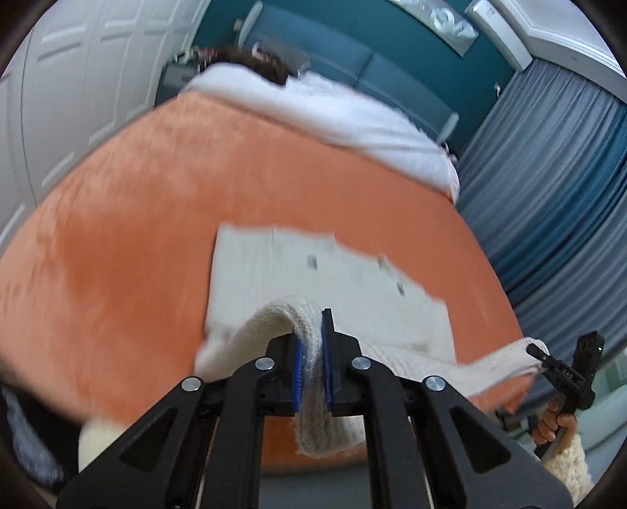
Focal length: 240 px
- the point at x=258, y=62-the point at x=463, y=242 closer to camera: the point at x=258, y=62
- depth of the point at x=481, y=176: 172.9 centimeters
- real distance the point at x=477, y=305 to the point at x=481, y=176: 165.9 centimeters
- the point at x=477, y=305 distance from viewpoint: 70.8 centimeters
